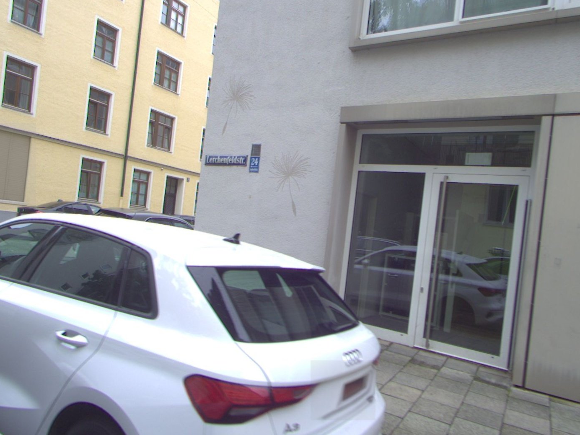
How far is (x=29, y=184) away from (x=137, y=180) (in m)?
5.55

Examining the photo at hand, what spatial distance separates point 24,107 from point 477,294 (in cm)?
1932

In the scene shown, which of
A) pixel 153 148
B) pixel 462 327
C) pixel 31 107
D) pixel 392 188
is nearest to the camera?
pixel 462 327

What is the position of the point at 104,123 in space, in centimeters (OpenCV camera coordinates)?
(-923, -451, 2089)

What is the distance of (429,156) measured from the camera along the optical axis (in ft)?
31.2

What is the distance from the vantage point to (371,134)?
235 inches

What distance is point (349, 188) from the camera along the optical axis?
593cm

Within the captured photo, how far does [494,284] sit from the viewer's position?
744cm

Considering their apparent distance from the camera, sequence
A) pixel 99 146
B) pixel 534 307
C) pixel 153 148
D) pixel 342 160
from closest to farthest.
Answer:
1. pixel 534 307
2. pixel 342 160
3. pixel 99 146
4. pixel 153 148

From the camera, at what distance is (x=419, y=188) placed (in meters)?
9.00

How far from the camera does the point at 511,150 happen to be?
7.80m

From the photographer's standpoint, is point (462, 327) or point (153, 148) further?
point (153, 148)

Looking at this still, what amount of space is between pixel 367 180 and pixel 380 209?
88cm

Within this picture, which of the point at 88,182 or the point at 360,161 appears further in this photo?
the point at 88,182

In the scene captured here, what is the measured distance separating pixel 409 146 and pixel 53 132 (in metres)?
16.8

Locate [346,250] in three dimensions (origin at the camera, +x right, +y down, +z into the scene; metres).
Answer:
(0.83, 0.46, 6.01)

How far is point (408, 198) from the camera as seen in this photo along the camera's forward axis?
27.4ft

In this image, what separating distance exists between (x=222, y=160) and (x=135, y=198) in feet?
56.9

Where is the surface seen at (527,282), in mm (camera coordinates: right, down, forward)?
(2587, 684, 4443)

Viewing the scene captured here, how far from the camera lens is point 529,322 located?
14.3 feet

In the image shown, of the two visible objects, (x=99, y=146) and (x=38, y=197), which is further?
(x=99, y=146)

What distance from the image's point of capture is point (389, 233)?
24.7ft

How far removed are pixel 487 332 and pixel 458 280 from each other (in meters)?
1.43
